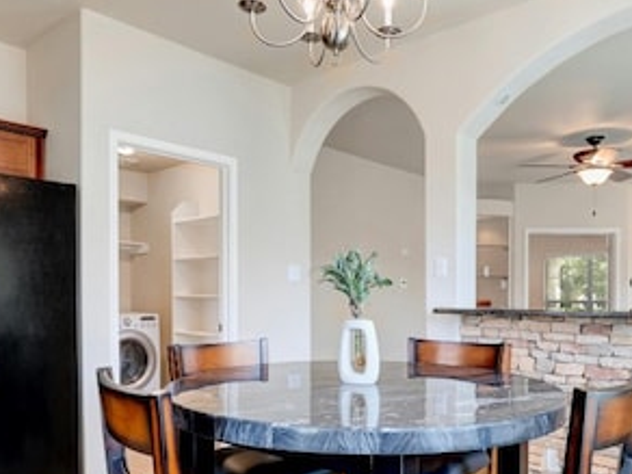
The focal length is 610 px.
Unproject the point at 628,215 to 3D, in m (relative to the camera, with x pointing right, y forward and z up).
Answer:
(3.99, 7.84, 0.24)

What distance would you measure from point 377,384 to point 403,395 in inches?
7.3

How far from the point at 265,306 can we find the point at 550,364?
1.94 meters

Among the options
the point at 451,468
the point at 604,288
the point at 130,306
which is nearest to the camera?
the point at 451,468

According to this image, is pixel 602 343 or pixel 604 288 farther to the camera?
pixel 604 288

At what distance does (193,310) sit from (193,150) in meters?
1.94

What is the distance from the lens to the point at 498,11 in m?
3.41

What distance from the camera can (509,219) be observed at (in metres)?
8.15

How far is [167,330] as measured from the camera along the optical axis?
5.56 metres

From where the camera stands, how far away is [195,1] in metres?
3.37

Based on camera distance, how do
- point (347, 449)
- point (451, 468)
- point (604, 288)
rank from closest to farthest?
1. point (347, 449)
2. point (451, 468)
3. point (604, 288)

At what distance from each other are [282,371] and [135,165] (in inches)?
162

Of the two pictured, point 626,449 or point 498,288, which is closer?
point 626,449

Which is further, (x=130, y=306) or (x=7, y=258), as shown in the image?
(x=130, y=306)

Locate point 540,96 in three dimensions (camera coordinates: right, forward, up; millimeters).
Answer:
(1683, 4720, 1027)

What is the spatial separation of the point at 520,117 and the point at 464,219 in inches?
82.6

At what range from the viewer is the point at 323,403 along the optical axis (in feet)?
4.46

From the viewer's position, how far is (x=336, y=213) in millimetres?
6428

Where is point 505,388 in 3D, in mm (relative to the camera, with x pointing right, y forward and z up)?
(506, 1589, -410)

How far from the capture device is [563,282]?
8152 mm

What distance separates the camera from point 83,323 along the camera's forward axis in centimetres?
331

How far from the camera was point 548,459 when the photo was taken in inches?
123

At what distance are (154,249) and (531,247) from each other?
196 inches
